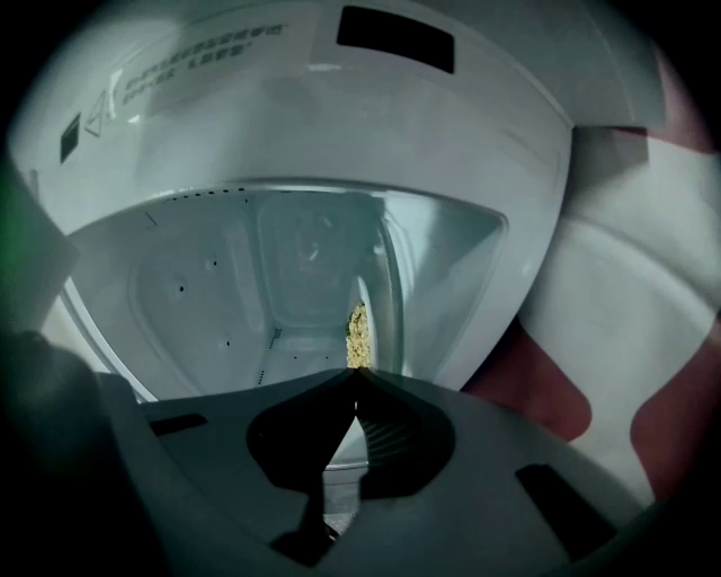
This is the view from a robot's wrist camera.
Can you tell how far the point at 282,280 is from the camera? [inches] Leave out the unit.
12
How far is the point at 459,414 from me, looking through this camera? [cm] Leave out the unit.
5
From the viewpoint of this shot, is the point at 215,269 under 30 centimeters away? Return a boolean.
true
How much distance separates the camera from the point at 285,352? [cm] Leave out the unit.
33
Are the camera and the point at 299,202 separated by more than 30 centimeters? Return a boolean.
false
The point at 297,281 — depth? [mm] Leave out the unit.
317
